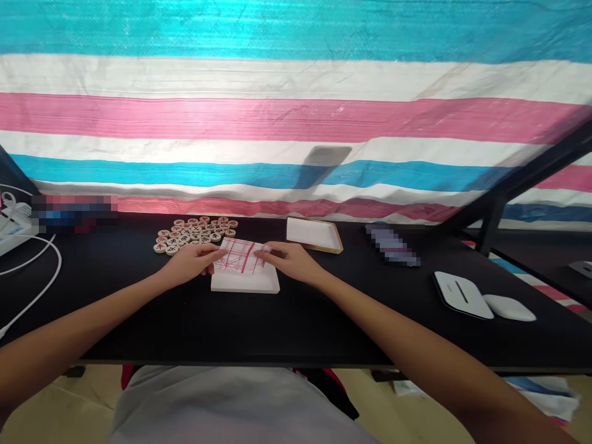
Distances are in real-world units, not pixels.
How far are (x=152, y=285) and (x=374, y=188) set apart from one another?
1.778ft

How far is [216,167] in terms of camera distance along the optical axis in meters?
0.361

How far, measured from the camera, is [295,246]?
0.353 m

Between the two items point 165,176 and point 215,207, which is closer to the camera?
point 165,176

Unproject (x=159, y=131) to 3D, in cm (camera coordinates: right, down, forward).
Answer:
(-21.7, -20.2, 27.2)

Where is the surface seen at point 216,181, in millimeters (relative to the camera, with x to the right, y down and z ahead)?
(-163, -116, 391)

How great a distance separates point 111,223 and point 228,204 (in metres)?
0.317

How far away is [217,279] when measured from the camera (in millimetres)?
310

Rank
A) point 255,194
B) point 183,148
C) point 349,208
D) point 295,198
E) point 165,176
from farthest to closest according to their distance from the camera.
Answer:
point 349,208 → point 295,198 → point 255,194 → point 165,176 → point 183,148

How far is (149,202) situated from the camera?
0.413 metres

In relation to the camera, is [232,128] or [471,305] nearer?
[232,128]

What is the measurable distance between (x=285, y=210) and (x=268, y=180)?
149mm

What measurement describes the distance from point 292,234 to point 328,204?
0.480 feet

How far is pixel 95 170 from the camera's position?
0.291 m

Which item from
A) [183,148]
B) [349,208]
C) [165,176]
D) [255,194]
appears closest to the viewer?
[183,148]

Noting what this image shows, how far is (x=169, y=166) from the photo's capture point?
13.00 inches

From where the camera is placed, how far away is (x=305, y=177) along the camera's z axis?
17.21 inches

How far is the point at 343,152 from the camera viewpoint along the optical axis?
1.345 ft

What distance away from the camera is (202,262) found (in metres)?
0.281

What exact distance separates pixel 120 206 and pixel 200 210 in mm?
217

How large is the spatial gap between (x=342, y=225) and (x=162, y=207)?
1.772ft

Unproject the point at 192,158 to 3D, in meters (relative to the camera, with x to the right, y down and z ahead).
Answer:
(-0.183, -0.159, 0.326)

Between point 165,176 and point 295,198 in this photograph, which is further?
point 295,198
